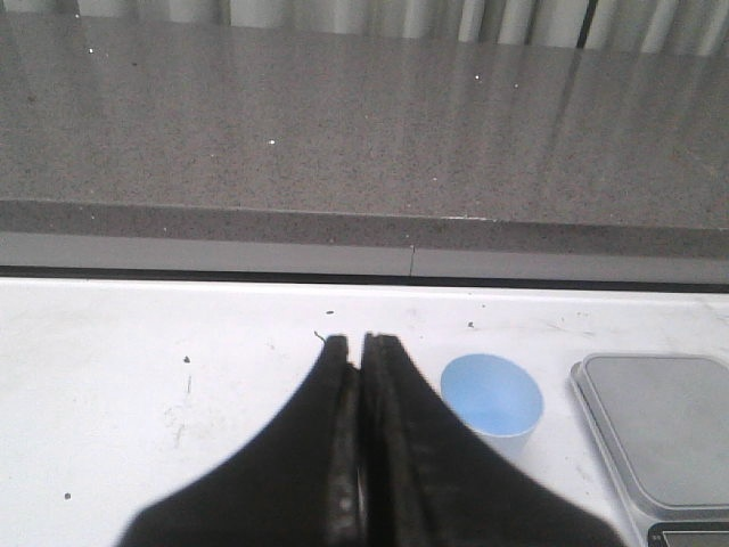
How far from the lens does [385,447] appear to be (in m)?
0.084

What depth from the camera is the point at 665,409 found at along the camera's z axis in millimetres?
457

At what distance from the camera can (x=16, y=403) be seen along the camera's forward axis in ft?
1.526

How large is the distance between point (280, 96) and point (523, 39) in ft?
1.839

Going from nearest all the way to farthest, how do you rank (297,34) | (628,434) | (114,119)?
(628,434) < (114,119) < (297,34)

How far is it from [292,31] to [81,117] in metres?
0.490

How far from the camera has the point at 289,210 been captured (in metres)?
0.557

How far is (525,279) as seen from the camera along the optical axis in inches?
25.34

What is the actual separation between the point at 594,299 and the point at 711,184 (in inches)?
8.19

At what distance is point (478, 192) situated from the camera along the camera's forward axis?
61.3 centimetres

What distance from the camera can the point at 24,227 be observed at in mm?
557

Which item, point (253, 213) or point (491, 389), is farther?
point (253, 213)

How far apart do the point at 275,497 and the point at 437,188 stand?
565mm

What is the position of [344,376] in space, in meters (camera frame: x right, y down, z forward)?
(-0.004, 0.024, 0.104)

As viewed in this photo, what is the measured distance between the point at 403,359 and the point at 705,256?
618 millimetres

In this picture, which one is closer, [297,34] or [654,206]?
[654,206]

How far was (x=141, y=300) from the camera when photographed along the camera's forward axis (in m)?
0.574

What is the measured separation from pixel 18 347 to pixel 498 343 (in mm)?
452

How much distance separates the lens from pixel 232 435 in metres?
0.454

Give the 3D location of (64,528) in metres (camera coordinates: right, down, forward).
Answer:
(-0.207, 0.192, 0.386)

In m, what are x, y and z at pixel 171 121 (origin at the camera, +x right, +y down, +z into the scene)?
(-0.242, -0.158, 0.701)

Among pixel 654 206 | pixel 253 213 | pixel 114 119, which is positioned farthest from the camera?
pixel 114 119

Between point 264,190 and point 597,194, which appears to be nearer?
point 264,190
